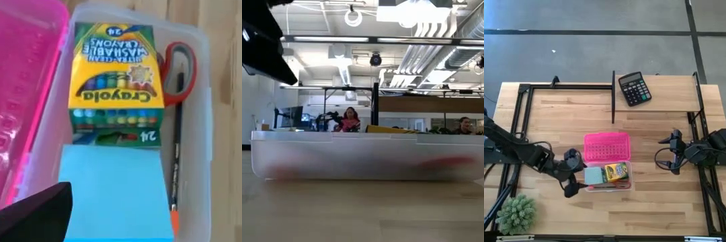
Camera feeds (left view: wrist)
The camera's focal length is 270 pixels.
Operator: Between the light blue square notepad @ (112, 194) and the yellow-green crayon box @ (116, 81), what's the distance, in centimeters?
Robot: 8.6cm
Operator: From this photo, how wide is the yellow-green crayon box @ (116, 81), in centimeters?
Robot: 7.0cm
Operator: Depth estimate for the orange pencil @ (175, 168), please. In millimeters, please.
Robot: 238mm
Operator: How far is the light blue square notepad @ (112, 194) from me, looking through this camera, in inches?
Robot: 7.3in
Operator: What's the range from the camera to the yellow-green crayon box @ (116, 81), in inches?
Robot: 8.2in
